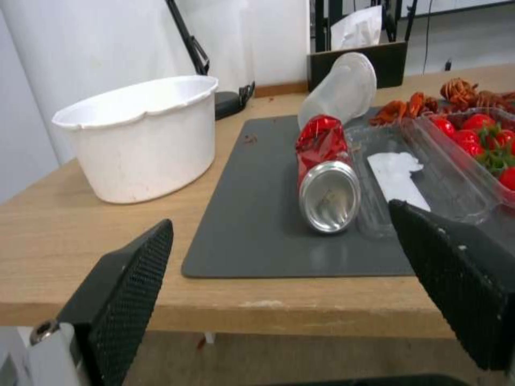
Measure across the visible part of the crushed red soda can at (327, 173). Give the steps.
True size ≈ 5.0 cm
Opposite edges: (298, 176), (354, 172)
Size in the image = √((354 - 298)² + (176 - 172)²) = 56 px
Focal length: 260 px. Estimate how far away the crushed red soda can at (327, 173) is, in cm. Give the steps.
Distance from the camera = focal length · true size / size in the image = 260 · 5.0 / 56 = 23.2 cm
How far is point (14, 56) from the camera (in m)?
0.798
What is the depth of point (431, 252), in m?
0.090
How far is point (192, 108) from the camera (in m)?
0.335
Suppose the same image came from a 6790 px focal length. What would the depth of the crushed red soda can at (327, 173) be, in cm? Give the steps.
Distance from the camera = focal length · true size / size in the image = 6790 · 5.0 / 56 = 606.2 cm
